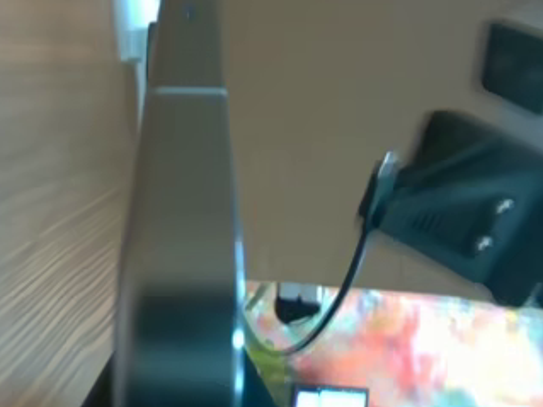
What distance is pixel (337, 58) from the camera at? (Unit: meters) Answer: 0.894 m.
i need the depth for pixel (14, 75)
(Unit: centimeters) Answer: 30.9 cm.
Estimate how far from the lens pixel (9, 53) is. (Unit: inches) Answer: 11.8 in.
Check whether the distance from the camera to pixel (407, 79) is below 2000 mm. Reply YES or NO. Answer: YES.
